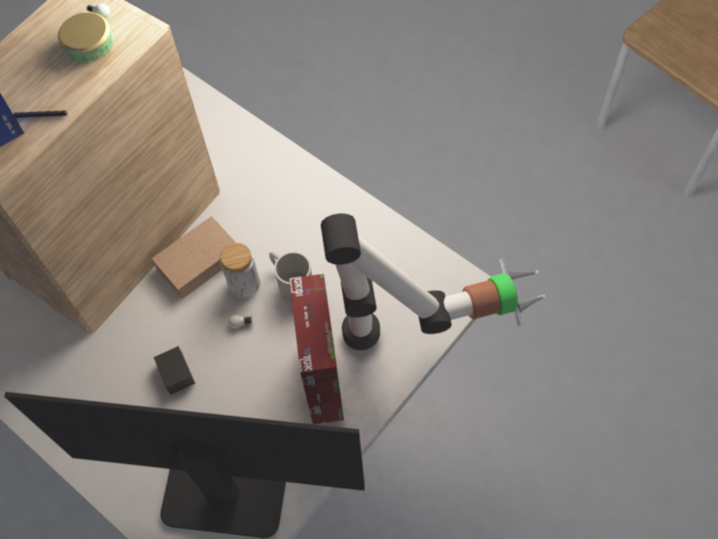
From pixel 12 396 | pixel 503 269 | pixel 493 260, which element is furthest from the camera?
pixel 493 260

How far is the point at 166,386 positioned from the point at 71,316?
0.244 meters

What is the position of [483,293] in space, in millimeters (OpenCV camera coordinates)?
(231, 45, 1681)

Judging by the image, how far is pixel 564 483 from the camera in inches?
101.85

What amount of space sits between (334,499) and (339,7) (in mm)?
1867

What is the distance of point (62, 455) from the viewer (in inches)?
67.70

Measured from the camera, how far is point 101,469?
5.592 feet

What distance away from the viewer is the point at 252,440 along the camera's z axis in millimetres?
1374

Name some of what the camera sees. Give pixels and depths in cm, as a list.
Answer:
- bulb [99, 10]: 152.0 cm
- jar [240, 270]: 175.7 cm

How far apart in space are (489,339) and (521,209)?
48.6 centimetres

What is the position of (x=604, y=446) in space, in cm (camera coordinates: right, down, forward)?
(71.4, 51.3, 263.4)

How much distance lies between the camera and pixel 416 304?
1.620 m

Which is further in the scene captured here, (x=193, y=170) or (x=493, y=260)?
(x=493, y=260)

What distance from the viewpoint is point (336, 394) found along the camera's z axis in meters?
1.604

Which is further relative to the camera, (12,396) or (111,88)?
(111,88)

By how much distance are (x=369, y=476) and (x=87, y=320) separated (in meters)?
1.117

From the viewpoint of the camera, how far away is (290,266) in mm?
1856

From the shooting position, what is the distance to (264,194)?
1.977 m
